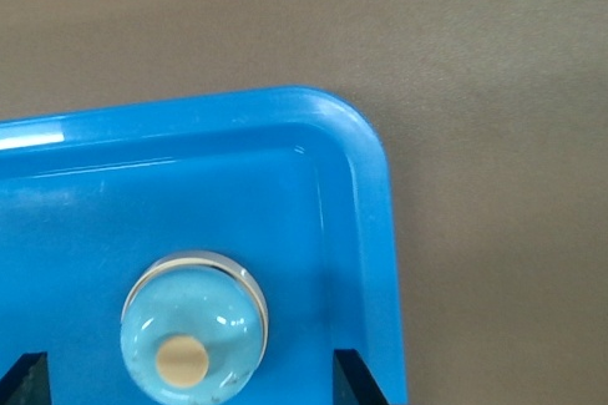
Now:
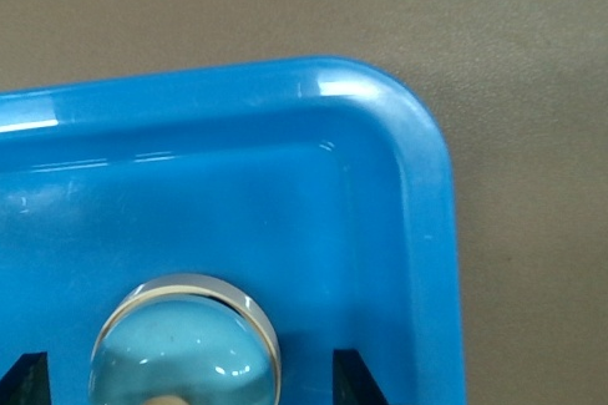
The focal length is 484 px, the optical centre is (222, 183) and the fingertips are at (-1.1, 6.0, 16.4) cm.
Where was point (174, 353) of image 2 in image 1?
[186, 307]
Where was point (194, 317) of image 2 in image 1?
[201, 281]
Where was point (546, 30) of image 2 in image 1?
[466, 60]
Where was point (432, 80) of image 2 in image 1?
[381, 98]
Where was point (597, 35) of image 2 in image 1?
[504, 64]
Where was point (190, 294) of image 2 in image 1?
[197, 265]
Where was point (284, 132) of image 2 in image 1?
[266, 141]
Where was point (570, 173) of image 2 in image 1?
[486, 169]
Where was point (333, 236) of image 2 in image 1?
[305, 219]
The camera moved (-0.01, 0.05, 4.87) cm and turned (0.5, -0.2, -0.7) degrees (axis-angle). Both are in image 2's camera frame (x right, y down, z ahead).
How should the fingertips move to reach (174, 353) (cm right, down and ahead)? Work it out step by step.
Match in image 1: (186, 307)
Lens distortion: small
With the camera's turn undone = (186, 307) rotated by (-0.5, 0.2, 0.7) degrees = (186, 311)
Disparity in y = 311 - 353 = -42 px
Pixels from centre = 311 - 183 = 128 px
Depth = (focal length * move down - pixels from centre * move ahead) / disparity = (484 * 0.05 - 128 * 4.87) / (-42) = (24.2 - 623.36) / (-42) = -599.16 / (-42) = 14.3 cm
Right of the camera = (x - centre x) * depth / focal length = (174 - 222) * 14.3 / 484 = -1.4 cm
Down from the camera = (y - centre y) * depth / focal length = (353 - 183) * 14.3 / 484 = 5.0 cm
Offset = (right, down, depth) - fingertips = (-1.4, 5.0, 14.3) - (-1.1, 6.0, 16.4) = (-0.3, -1.0, -2.1) cm
If I closed now, would that point be between the fingertips? maybe
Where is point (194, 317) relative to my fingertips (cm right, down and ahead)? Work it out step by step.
Match in image 1: (201, 281)
Lens distortion: small
With the camera's turn undone = (201, 281) rotated by (-0.5, 0.2, 0.7) degrees = (201, 285)
Disparity in y = 285 - 317 = -32 px
Pixels from centre = 285 - 183 = 102 px
Depth = (focal length * move down - pixels from centre * move ahead) / disparity = (484 * 0.05 - 102 * 4.87) / (-32) = (24.2 - 496.74) / (-32) = -472.54 / (-32) = 14.8 cm
Right of the camera = (x - centre x) * depth / focal length = (194 - 222) * 14.8 / 484 = -0.9 cm
Down from the camera = (y - centre y) * depth / focal length = (317 - 183) * 14.8 / 484 = 4.1 cm
Offset = (right, down, depth) - fingertips = (-0.9, 4.1, 14.8) - (-1.1, 6.0, 16.4) = (0.2, -1.9, -1.6) cm
If I closed now, would that point be between the fingertips? no
